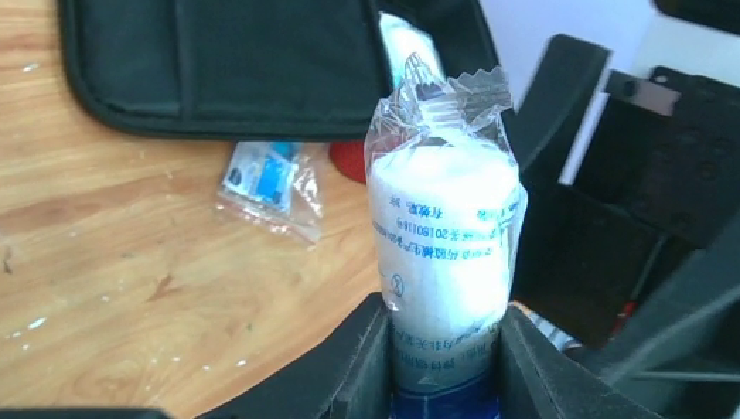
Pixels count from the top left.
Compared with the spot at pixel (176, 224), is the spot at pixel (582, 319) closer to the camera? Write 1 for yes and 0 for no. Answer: 1
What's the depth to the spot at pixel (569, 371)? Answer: Roughly 9.2 cm.
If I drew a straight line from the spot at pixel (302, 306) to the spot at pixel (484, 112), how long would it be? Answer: About 37.2 cm, straight-line.
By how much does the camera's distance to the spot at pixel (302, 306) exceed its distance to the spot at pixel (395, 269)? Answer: Something like 35.2 cm.
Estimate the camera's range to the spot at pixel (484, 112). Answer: I'd estimate 12.0 cm.
